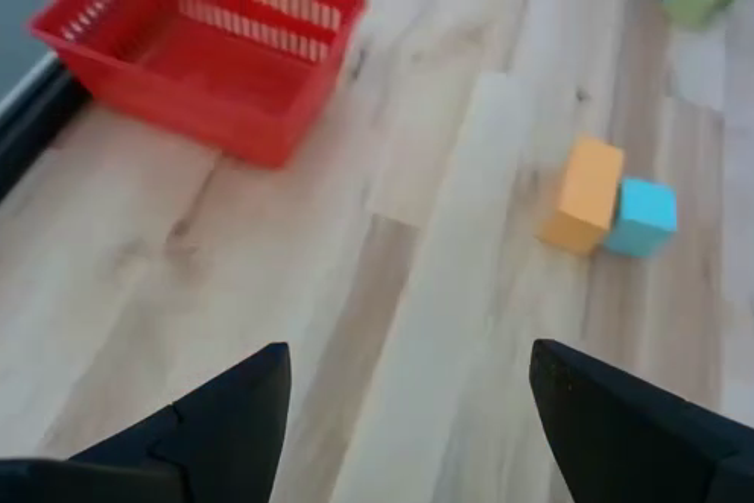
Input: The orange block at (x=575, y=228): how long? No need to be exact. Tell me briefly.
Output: That's around 7 cm.
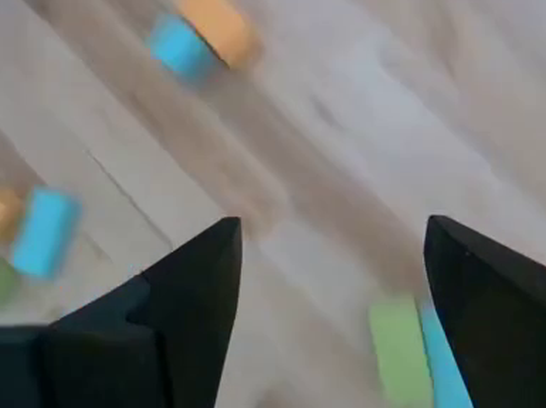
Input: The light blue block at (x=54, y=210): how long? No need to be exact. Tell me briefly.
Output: That's around 6 cm.
